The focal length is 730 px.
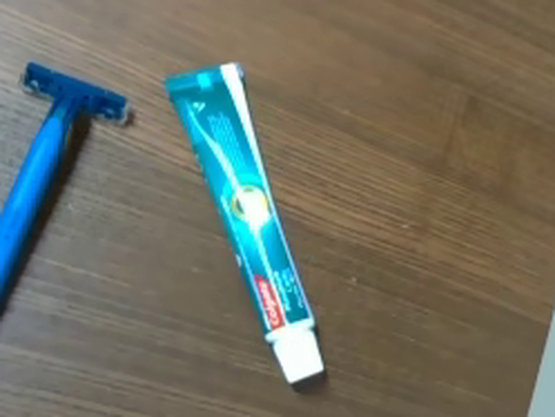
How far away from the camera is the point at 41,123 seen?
1.064ft

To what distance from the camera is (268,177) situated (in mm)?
338

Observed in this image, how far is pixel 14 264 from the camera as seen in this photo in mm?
308

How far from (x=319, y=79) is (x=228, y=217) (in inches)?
3.48

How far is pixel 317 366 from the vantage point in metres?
0.302

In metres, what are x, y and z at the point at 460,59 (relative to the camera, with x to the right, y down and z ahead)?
(0.097, -0.080, 0.377)

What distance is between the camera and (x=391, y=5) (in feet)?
1.234

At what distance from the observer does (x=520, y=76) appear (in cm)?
38.3

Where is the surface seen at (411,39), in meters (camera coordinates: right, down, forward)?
(0.070, -0.089, 0.373)

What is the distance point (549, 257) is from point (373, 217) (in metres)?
0.098

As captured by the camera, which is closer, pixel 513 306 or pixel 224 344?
pixel 224 344

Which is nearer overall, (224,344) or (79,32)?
(224,344)

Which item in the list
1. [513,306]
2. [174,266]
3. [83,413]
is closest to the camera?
[83,413]

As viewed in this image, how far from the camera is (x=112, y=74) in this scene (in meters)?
0.336

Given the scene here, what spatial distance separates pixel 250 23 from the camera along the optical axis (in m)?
0.356

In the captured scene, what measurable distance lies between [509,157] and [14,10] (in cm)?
23.9

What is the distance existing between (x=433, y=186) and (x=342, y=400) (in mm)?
113

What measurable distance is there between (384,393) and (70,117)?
177 millimetres

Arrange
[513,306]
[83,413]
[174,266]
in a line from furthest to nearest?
[513,306]
[174,266]
[83,413]

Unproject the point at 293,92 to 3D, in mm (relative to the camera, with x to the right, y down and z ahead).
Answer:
(9, -55, 351)

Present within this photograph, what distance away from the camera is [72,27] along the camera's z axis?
337mm

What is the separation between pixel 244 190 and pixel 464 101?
13.3 cm

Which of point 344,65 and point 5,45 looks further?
point 344,65
